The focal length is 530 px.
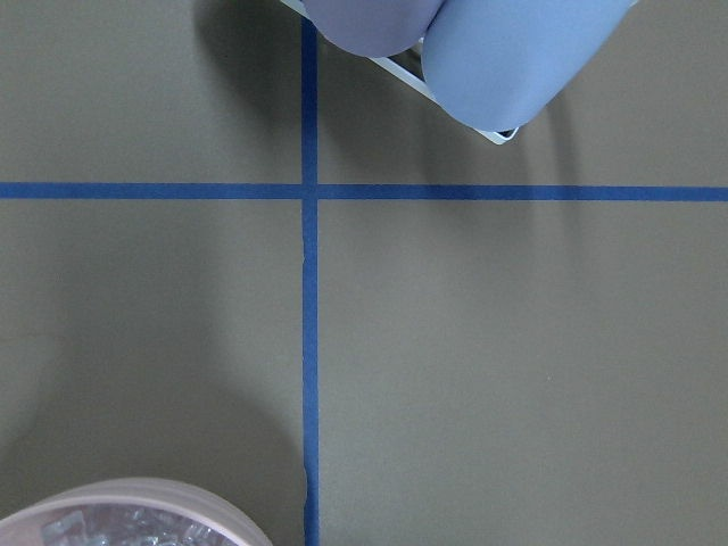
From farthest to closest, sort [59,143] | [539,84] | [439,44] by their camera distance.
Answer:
[59,143]
[439,44]
[539,84]

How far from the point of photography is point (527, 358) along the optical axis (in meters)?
0.359

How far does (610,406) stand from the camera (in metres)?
0.365

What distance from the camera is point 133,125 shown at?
0.331m

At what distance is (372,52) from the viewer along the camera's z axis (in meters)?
0.281

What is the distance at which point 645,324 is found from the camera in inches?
14.44

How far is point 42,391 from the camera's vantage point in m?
0.329

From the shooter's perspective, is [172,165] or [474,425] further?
[474,425]

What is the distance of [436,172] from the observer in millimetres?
350

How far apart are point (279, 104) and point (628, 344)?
288mm

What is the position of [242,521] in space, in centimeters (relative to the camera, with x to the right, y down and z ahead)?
(-6.4, 13.1, 27.6)

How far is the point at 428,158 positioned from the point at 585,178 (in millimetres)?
110

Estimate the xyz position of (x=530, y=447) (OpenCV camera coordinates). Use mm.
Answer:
(113, 121, 360)

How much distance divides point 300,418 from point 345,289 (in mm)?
89

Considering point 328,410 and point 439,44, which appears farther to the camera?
point 328,410

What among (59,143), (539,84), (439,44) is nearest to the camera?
(539,84)

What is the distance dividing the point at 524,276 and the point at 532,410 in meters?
0.091

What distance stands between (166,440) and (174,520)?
0.051m

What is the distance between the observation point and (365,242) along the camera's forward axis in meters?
0.347

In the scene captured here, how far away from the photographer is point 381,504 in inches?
13.82

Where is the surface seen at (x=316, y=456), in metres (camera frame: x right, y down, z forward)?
(-0.032, 0.122, 0.346)

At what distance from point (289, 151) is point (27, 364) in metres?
0.211

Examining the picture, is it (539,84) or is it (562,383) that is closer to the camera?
(539,84)
